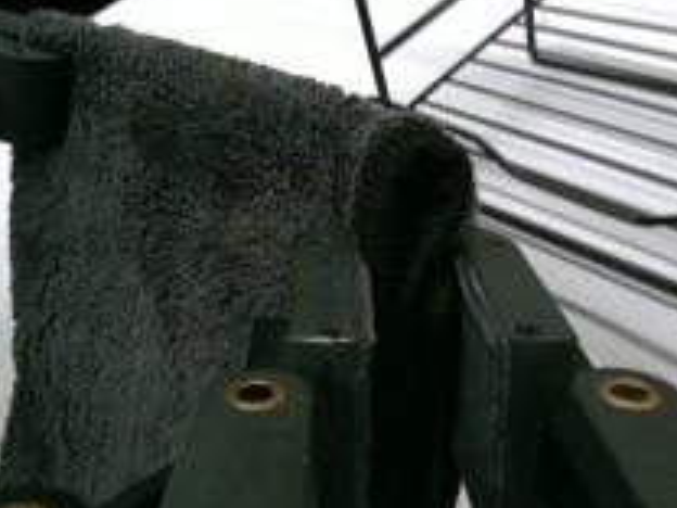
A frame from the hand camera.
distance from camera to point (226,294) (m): 0.137
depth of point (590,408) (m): 0.068
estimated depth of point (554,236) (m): 0.281
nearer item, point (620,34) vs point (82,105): point (82,105)
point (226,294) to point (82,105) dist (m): 0.067
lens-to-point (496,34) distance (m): 0.375
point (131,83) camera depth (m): 0.159
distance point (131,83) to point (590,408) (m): 0.128
